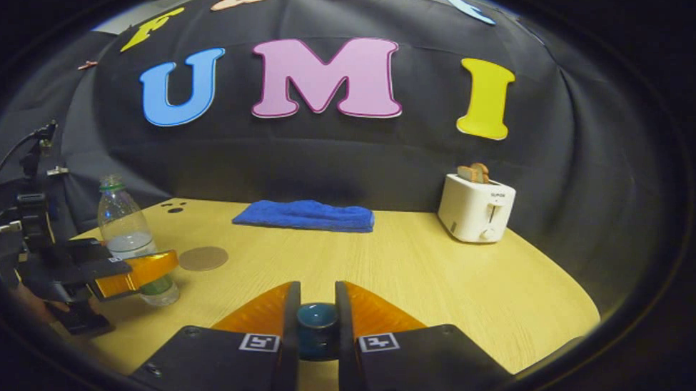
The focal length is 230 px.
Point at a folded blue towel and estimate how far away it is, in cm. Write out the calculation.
Location: (303, 215)
Endpoints: (243, 210), (374, 219)
Size in pixels = sqrt((374 - 243)^2 + (219 - 210)^2) = 131 px
Physical size ≈ 36.3 cm
Distance from the camera = focal length * physical size / size in pixels = 230 * 36.3 / 131 = 63.7 cm
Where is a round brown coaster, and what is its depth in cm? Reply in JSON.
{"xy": [202, 257], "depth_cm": 41.6}
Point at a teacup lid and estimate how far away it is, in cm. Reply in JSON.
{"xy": [317, 316], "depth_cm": 10.1}
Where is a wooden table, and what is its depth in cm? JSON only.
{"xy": [430, 282], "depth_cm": 33.1}
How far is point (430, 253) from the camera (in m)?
0.426
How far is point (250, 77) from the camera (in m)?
0.535
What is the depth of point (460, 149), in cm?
52.8
